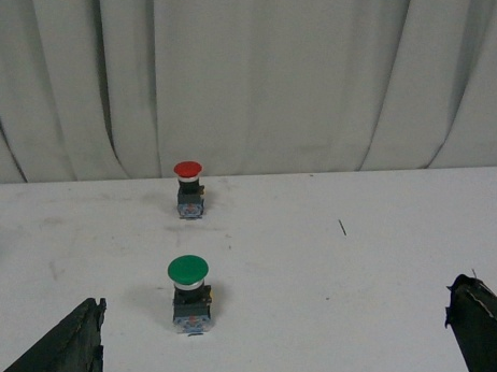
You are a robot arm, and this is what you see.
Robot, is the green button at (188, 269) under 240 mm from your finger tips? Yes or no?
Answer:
no
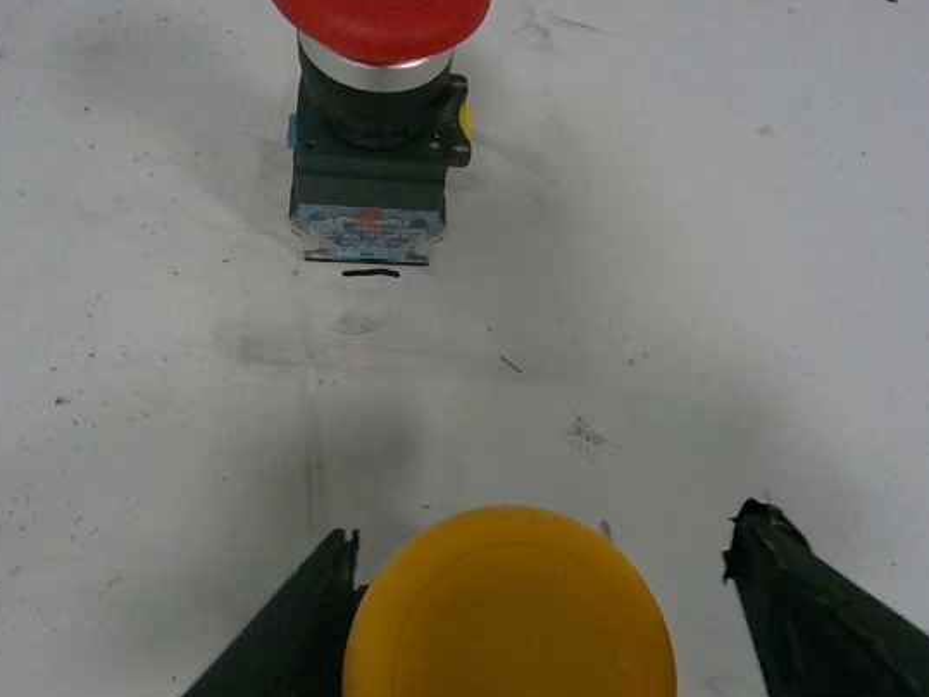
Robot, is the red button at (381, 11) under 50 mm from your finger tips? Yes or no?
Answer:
no
